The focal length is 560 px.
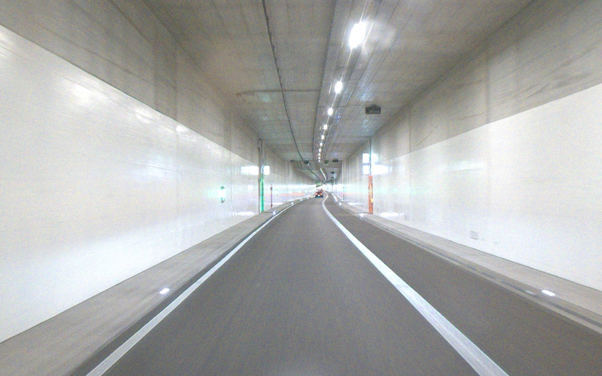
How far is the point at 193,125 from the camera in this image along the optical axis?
15380 mm

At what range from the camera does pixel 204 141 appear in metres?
17.1

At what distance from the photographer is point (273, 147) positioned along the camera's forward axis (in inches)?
1751

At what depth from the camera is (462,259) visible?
1316 cm

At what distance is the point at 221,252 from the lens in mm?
14330

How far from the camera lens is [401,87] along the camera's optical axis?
1933 centimetres

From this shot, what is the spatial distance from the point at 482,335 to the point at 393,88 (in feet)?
46.2

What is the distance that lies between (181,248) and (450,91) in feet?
30.1

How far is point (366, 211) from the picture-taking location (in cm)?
4091

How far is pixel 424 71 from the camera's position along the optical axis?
16752 millimetres

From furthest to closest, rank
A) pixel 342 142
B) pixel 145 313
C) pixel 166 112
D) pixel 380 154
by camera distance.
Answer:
pixel 342 142
pixel 380 154
pixel 166 112
pixel 145 313

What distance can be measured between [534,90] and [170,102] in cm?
775

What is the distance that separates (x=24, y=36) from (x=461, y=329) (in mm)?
5778

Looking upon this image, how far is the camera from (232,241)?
17.3 meters

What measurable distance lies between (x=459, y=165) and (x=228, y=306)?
33.7 feet

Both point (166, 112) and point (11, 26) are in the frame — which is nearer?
point (11, 26)

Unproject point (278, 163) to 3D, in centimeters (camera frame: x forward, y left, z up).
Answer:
(5839, 238, 240)

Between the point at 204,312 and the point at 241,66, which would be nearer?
the point at 204,312

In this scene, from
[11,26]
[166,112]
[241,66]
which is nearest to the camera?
[11,26]

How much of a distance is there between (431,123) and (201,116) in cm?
811

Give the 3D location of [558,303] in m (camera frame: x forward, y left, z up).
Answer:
(7.96, -3.71, -1.59)

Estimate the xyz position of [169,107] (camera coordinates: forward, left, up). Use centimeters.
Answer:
(1266, 294, 173)

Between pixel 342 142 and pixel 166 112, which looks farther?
pixel 342 142
